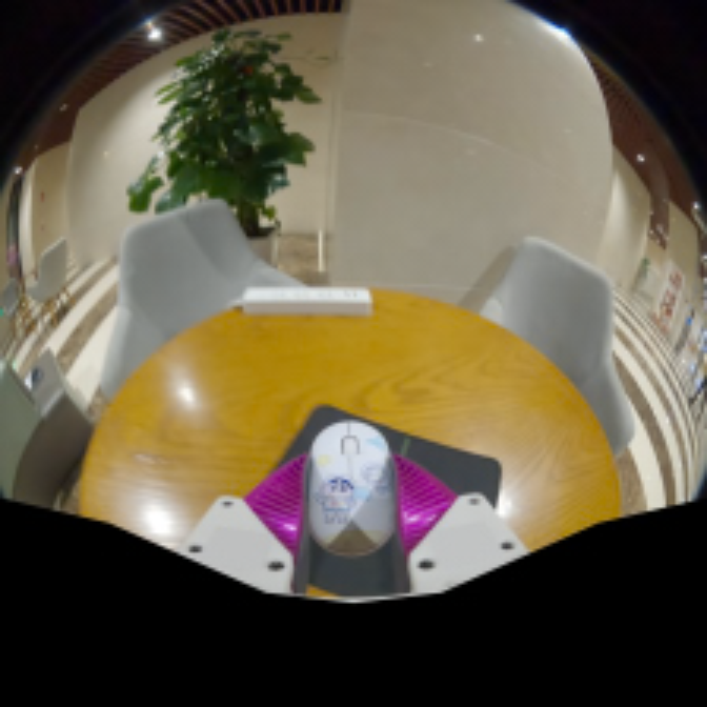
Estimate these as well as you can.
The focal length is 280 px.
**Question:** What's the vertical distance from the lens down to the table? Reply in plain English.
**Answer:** The camera is at 0.278 metres.

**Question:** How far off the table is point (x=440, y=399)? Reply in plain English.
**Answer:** It's 0.000 metres up.

